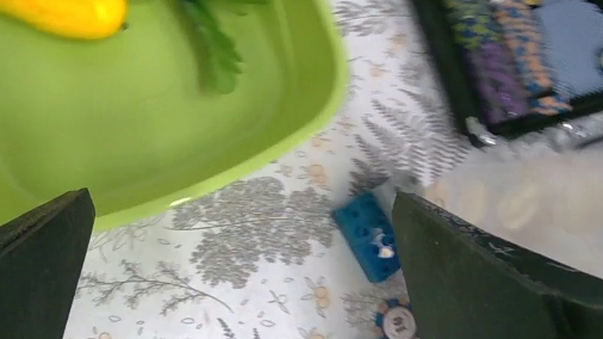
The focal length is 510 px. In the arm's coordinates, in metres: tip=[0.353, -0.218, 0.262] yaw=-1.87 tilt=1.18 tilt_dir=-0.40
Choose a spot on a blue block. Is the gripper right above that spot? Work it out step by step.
Blue block: at (362, 222)
Spot straight below the gripper: (166, 258)
Offset right in the picture ≈ 0.147 m
Offset up in the picture ≈ 0.028 m
Picture right, in the arm's axes = (cos(yaw), sin(yaw)) = (cos(-1.87), sin(-1.87)) = (-0.295, -0.956)
Picture up, in the arm's axes = (-sin(yaw), cos(yaw)) = (0.956, -0.295)
Move = offset right × picture right + offset up × picture up = 0.147 × (-0.295, -0.956) + 0.028 × (0.956, -0.295) = (-0.017, -0.149) m
Target = tip + move = (0.353, -0.218) + (-0.017, -0.149) = (0.336, -0.367) m
Distance to move = √((-0.017)² + (-0.149)²) = 0.150 m
Lined up (within 0.02 m)? 0.150 ≥ 0.02, so no
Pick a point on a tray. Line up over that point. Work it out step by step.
Tray: at (43, 115)
Spot straight below the gripper: (166, 258)
Offset right in the picture ≈ -0.097 m
Offset up in the picture ≈ 0.100 m
Picture right, in the arm's axes = (cos(yaw), sin(yaw)) = (cos(-1.87), sin(-1.87)) = (-0.295, -0.956)
Picture up, in the arm's axes = (-sin(yaw), cos(yaw)) = (0.956, -0.295)
Move = offset right × picture right + offset up × picture up = -0.097 × (-0.295, -0.956) + 0.100 × (0.956, -0.295) = (0.124, 0.063) m
Target = tip + move = (0.353, -0.218) + (0.124, 0.063) = (0.477, -0.155) m
Distance to move = √(0.124² + 0.063²) = 0.139 m
Lined up before the move (within 0.02 m)? 0.139 ≥ 0.02, so no
